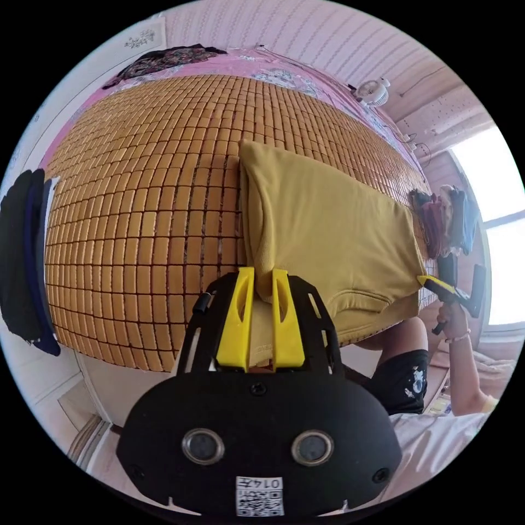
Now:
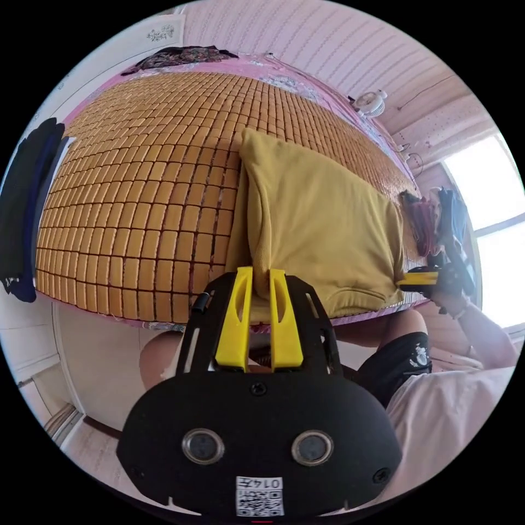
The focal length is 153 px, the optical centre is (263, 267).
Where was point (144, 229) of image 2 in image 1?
[150, 293]
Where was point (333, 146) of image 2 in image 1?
[339, 152]
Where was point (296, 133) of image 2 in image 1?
[297, 143]
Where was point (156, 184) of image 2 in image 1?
[151, 241]
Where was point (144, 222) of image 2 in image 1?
[148, 286]
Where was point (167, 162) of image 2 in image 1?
[156, 211]
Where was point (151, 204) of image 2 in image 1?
[150, 265]
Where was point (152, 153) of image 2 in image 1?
[139, 200]
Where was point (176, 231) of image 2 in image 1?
[182, 294]
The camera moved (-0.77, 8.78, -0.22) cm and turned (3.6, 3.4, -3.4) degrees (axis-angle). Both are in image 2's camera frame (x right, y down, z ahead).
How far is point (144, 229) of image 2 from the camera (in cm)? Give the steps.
Match in image 1: (150, 293)
Lens distortion: too large to triangulate
Depth by eye ≈ 16.6 cm
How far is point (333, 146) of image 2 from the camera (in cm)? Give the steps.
Match in image 1: (339, 152)
Lens distortion: too large to triangulate
Depth by eye ≈ 35.9 cm
